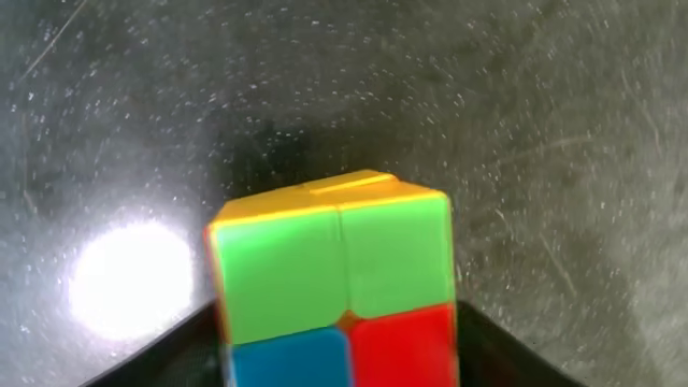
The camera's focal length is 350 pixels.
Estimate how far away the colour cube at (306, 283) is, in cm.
7.1
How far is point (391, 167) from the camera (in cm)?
12.3
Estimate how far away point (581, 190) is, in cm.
14.0
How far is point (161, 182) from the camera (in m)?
0.109
